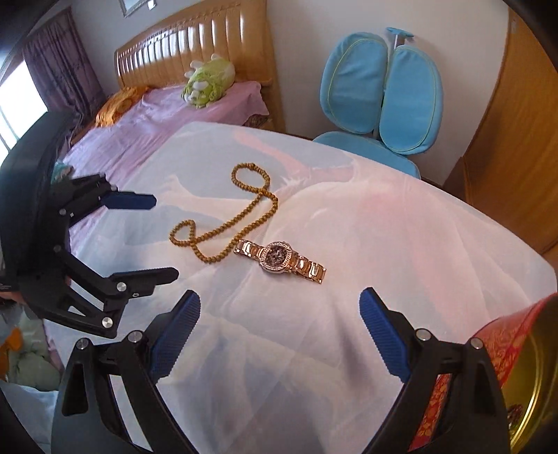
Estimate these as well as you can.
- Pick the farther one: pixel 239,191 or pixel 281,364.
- Pixel 239,191
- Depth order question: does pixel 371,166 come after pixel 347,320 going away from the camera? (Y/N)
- Y
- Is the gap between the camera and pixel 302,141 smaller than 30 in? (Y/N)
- Y
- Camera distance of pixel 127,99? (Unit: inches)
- 44.4 in
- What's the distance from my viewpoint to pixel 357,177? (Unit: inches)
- 9.5 in
